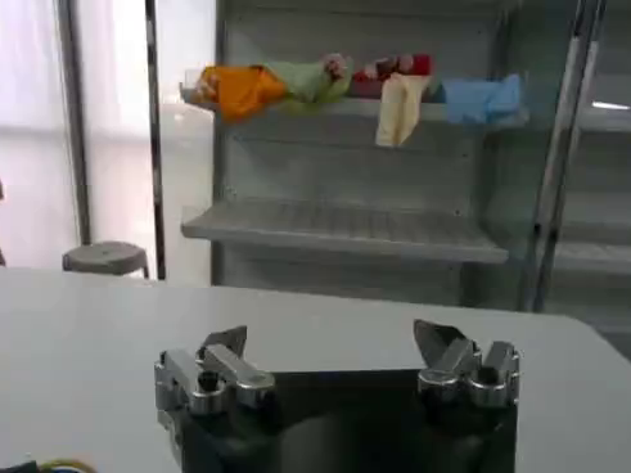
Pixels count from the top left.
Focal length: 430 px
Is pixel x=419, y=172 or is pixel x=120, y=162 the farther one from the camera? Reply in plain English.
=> Pixel x=120, y=162 is deeper.
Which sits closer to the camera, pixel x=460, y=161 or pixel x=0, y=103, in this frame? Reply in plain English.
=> Pixel x=460, y=161 is the nearer one.
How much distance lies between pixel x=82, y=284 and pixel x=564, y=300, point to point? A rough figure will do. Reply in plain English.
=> Around 1.5 meters.
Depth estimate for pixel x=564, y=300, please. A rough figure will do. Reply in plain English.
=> It's roughly 1.4 meters from the lens.
